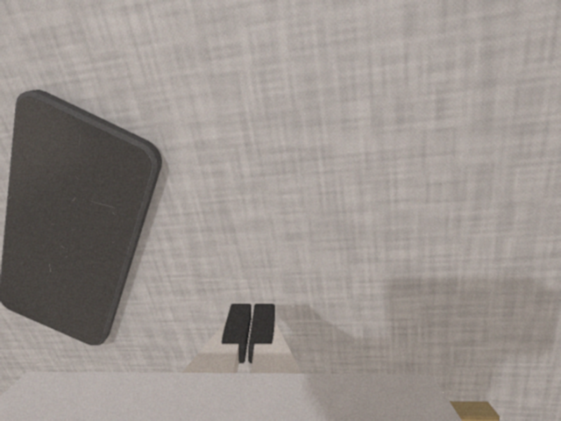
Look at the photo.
(1) Straight-line distance, the phone at (72, 215) to the spot at pixel (209, 175)? Roughly is fine. Reply in plain English.
Solution: It comes to 7 cm.
(2) 7 cm — is the phone at (72, 215) closer than that to the camera?
Solution: No
(3) From this vantage point, how far off is the spot at pixel (48, 293)? Roughly is fine. Reply in plain English.
Solution: Roughly 21 cm from the viewpoint.
(4) how far is the spot at pixel (328, 350) from the spot at pixel (394, 328) in real life
Roughly is fine. Reply in plain English.
Solution: About 4 cm.
(5) Estimate the camera's range to the spot at pixel (328, 350). Roughly is fine. Reply in plain English.
Solution: About 21 cm.
(6) Please report the distance between the lens and the spot at pixel (209, 175). Roughly is fine. Reply in plain English.
Solution: The camera is 17 cm from the spot at pixel (209, 175).
(7) If I'm looking through this camera, how far away is the spot at pixel (19, 167)? Roughly is fine. Reply in plain English.
Solution: It's 18 cm away.
